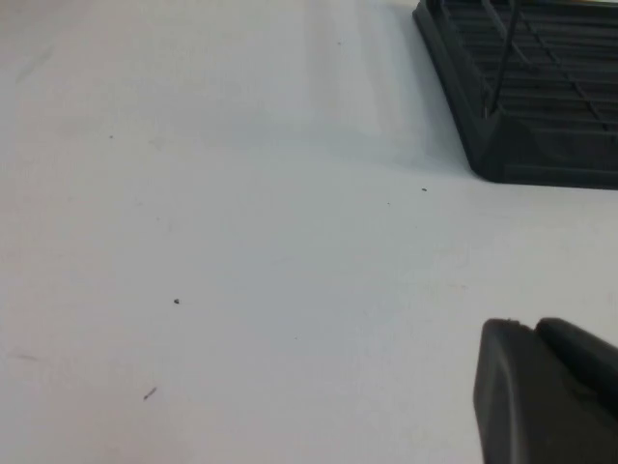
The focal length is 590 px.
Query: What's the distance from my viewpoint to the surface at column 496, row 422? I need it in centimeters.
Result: ~9.8cm
